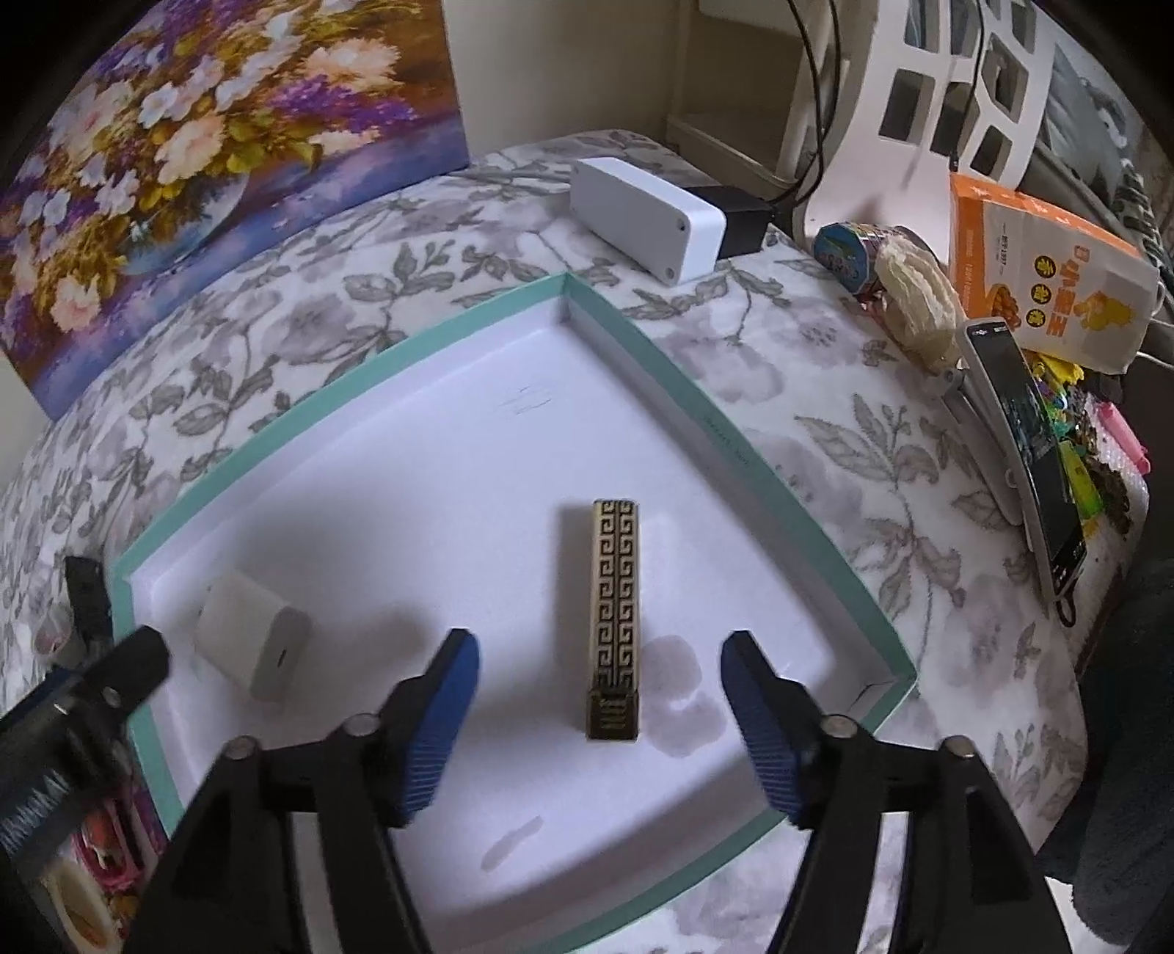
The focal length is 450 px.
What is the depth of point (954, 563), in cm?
17.2
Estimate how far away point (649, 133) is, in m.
0.40
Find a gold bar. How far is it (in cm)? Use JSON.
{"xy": [613, 697], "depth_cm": 13.0}
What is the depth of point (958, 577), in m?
0.17
